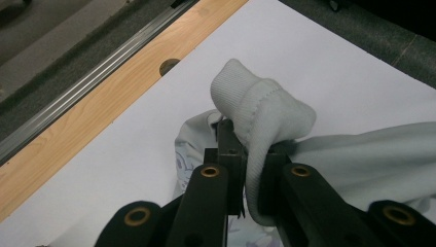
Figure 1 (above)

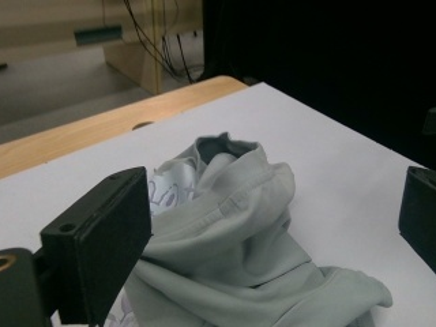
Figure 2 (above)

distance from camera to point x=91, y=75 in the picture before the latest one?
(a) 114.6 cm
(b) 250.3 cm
a
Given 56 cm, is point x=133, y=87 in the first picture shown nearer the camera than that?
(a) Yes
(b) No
a
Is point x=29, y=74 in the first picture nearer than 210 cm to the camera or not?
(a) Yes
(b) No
a
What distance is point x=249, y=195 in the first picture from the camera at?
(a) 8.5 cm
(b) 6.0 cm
a
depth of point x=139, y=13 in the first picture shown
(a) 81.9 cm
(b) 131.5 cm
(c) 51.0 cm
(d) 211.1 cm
b
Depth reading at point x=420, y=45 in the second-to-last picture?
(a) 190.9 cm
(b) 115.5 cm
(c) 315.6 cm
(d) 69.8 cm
b
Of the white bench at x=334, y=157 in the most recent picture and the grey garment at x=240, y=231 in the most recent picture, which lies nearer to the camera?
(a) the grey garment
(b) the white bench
a
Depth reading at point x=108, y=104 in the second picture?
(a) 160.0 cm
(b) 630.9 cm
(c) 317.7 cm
a
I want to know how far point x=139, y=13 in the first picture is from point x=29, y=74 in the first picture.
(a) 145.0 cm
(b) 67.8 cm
b
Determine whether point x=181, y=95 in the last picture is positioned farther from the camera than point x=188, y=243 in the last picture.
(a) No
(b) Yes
b
